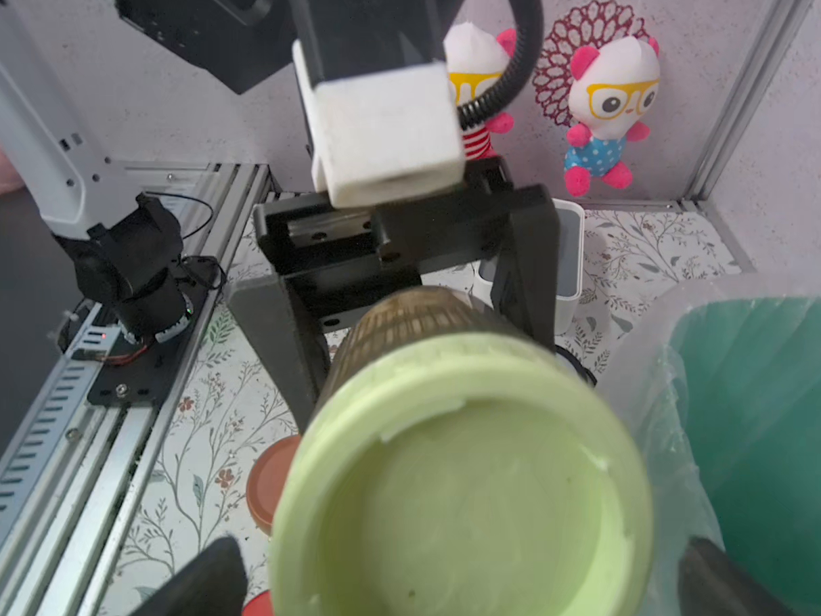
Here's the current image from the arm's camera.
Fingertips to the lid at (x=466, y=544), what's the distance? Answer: Something like 1.4 cm.
